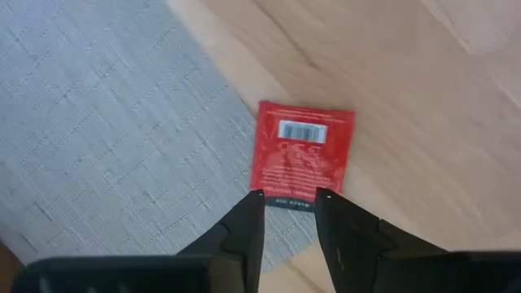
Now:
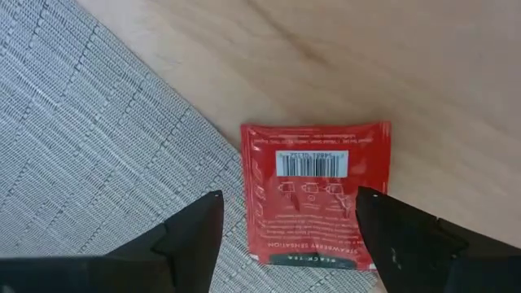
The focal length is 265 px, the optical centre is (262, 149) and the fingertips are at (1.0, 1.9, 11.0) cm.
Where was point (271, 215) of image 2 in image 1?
[270, 165]
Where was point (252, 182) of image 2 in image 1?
[260, 141]
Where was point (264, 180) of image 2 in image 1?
[268, 140]
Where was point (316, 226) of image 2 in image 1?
[298, 177]
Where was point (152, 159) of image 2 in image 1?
[192, 118]
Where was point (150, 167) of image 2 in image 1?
[189, 123]
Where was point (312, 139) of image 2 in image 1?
[304, 115]
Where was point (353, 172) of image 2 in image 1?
[327, 141]
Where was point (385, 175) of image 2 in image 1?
[347, 146]
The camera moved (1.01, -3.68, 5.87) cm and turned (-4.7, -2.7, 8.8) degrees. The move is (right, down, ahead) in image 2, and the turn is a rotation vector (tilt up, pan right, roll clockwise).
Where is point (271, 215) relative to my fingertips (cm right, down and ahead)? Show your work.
Match in image 1: (270, 165)
Lens distortion: small
Without the rotation = (270, 165) rotated by (4.7, 2.7, -8.8) degrees = (283, 141)
Disparity in y = 141 - 215 = -74 px
Pixels from centre = 141 - 149 = -8 px
Depth = (focal length × move down - pixels from centre × move ahead) / disparity = (265 × (-3.68) - (-8) × 5.87) / (-74) = (-975.2 - (-46.96)) / (-74) = -928.24 / (-74) = 12.5 cm
Right of the camera = (x - centre x) × depth / focal length = (271 - 262) × 12.5 / 265 = 0.4 cm
Down from the camera = (y - centre y) × depth / focal length = (215 - 149) × 12.5 / 265 = 3.1 cm
From the fingertips = (right, down, depth) - fingertips = (0.4, 3.1, 12.5) - (1.0, 1.9, 11.0) = (-0.6, 1.2, 1.5) cm
Between the fingers? maybe
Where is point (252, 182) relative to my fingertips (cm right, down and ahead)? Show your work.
Match in image 1: (260, 141)
Lens distortion: small
Without the rotation = (260, 141) rotated by (4.7, 2.7, -8.8) degrees = (270, 119)
Disparity in y = 119 - 182 = -63 px
Pixels from centre = 119 - 149 = -30 px
Depth = (focal length × move down - pixels from centre × move ahead) / disparity = (265 × (-3.68) - (-30) × 5.87) / (-63) = (-975.2 - (-176.1)) / (-63) = -799.1 / (-63) = 12.7 cm
Right of the camera = (x - centre x) × depth / focal length = (252 - 262) × 12.7 / 265 = -0.5 cm
Down from the camera = (y - centre y) × depth / focal length = (182 - 149) × 12.7 / 265 = 1.6 cm
From the fingertips = (right, down, depth) - fingertips = (-0.5, 1.6, 12.7) - (1.0, 1.9, 11.0) = (-1.5, -0.3, 1.7) cm
Between the fingers? no
